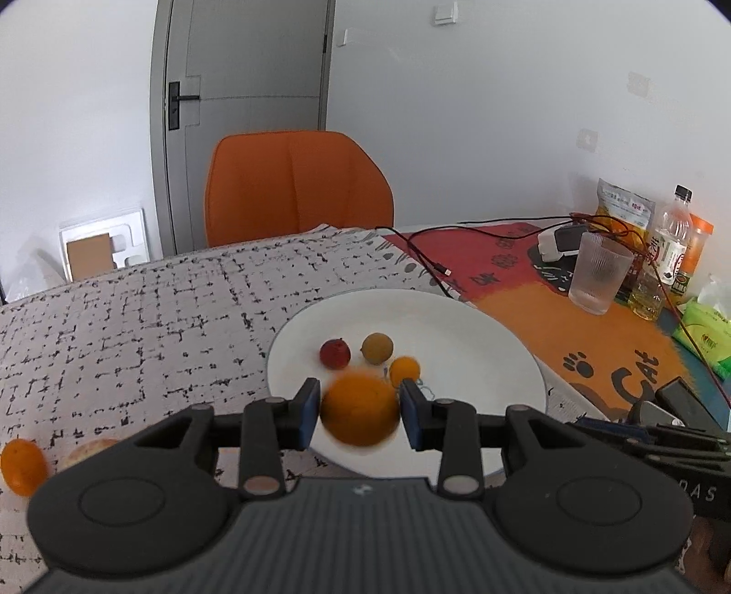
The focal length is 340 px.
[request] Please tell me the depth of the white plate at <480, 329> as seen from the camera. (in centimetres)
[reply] ~29.4 cm.
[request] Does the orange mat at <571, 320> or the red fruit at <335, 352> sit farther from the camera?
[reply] The orange mat.
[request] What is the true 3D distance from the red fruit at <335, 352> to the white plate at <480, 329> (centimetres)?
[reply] ~13.3 cm.
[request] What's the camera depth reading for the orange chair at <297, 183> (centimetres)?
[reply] ~77.1 cm.
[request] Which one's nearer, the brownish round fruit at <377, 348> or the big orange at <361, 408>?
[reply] The big orange.
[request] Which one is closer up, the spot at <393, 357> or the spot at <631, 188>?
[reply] The spot at <393, 357>.
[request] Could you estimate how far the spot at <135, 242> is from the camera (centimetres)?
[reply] ~134.6 cm.
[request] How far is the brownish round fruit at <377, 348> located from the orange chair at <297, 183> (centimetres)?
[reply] ~62.4 cm.
